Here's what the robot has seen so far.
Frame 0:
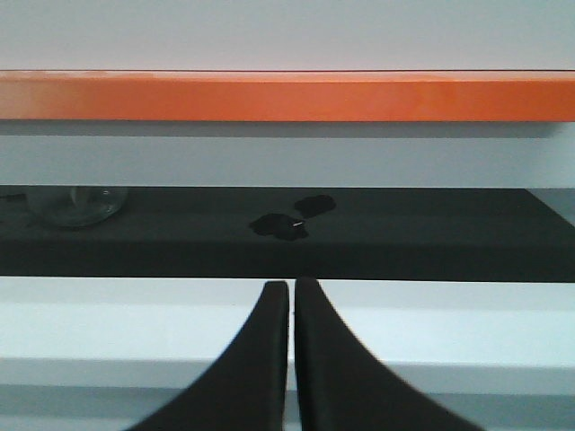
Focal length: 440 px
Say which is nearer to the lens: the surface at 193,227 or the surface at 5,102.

The nearer one is the surface at 5,102.

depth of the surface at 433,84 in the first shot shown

About 20.6 cm.

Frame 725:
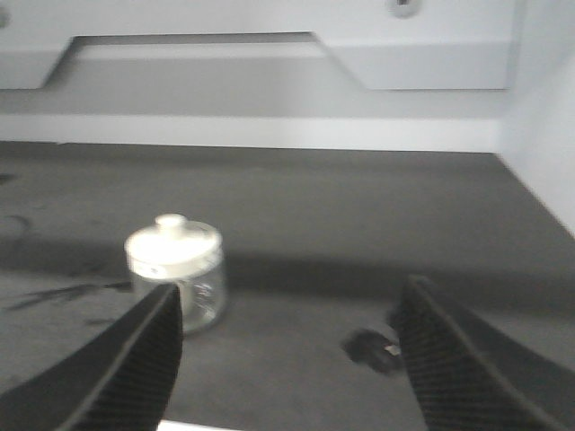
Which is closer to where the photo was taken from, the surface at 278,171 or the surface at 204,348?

Looks like the surface at 204,348.

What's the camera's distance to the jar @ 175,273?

About 35.4 cm from the camera.

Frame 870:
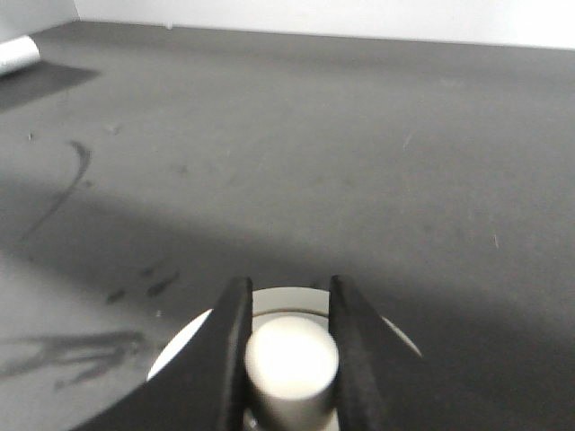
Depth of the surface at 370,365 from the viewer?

It's 7.8 cm away.

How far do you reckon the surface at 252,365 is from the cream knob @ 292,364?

The distance is about 0.8 cm.

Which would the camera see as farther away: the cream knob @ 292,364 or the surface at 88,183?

The surface at 88,183 is more distant.

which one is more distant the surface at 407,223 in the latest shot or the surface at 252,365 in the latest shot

Probably the surface at 407,223 in the latest shot.

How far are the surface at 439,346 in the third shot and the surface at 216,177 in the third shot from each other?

Just about 23.0 cm.

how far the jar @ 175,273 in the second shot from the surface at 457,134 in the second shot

That's roughly 73.5 cm.

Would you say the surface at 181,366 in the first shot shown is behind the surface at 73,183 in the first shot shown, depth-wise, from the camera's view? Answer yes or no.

No

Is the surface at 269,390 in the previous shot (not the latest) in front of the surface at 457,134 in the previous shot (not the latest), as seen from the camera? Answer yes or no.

Yes

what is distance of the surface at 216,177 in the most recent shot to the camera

Estimated at 39.1 cm.

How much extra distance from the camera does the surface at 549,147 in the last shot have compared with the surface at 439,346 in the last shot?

I'd say 12.5 cm.

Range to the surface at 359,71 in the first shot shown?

Estimated at 22.9 cm.

